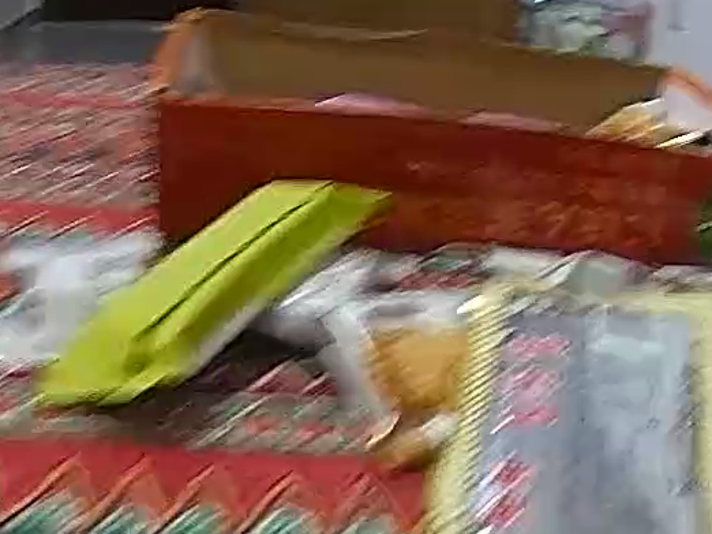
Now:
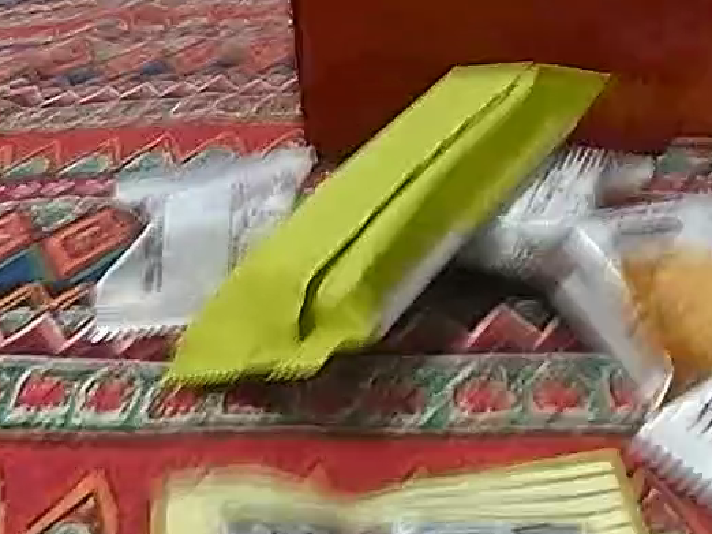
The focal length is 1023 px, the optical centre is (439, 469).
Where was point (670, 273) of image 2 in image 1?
[405, 345]
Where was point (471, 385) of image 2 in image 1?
[253, 416]
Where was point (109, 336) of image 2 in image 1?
[0, 363]
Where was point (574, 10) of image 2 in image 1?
[371, 138]
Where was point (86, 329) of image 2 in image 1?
out of view
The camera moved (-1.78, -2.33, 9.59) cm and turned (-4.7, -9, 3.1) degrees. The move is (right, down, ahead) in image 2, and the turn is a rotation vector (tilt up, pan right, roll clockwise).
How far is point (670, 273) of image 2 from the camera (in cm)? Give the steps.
In image 1: (405, 345)
Lens distortion: too large to triangulate
Depth by eye ≈ 24.5 cm
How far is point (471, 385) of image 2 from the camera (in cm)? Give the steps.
In image 1: (253, 416)
Lens distortion: small
Without the rotation = (253, 416) rotated by (4.7, 9, -3.1) degrees = (410, 338)
Shift in x = 410 - 471 = -61 px
Pixels from centre = 410 - 439 = -29 px
Depth = (focal length · move right - pixels from centre · move ahead) / shift = (1023 · (-1.78) - (-29) · 9.59) / (-61) = (-1820.94 - (-278.11)) / (-61) = -1542.83 / (-61) = 25.3 cm
